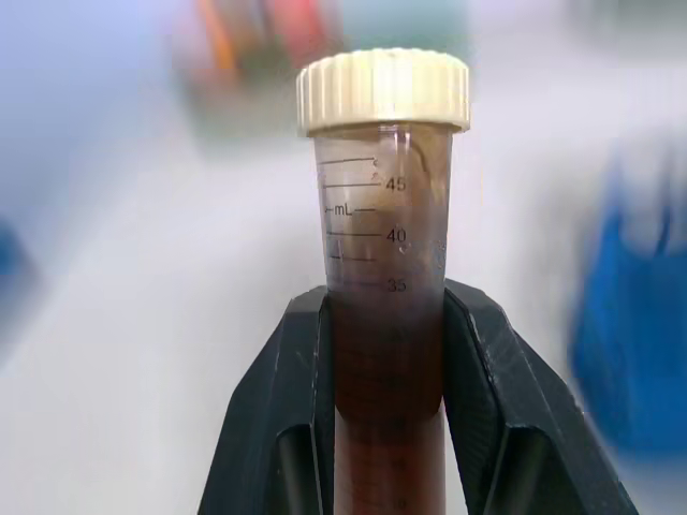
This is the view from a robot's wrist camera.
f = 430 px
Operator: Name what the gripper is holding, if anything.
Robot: A capped tube of reddish-brown liquid
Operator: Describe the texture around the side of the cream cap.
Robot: The side of the cap has vertical ridges all the way around.
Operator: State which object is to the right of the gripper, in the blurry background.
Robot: A blurry bright blue object is to the right of the gripper.
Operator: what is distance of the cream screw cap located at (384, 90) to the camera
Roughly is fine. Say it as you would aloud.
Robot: Seven centimetres.
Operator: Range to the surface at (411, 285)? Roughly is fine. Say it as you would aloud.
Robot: Eight centimetres.
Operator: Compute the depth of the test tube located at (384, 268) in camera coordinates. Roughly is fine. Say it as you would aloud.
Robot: Eight centimetres.
